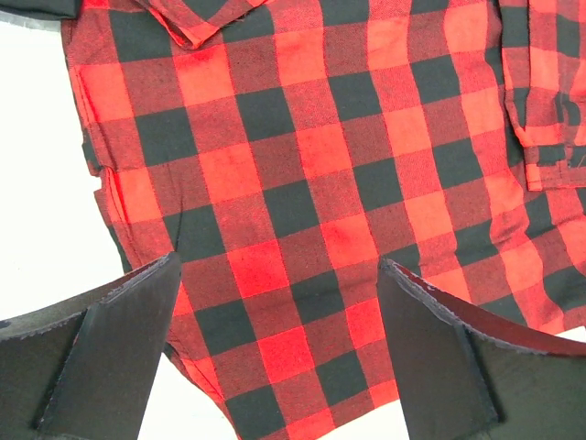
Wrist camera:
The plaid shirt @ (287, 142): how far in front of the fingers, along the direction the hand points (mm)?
~158 mm
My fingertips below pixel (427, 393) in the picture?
No
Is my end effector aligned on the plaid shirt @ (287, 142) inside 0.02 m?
No
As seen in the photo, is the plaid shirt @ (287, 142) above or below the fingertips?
Above
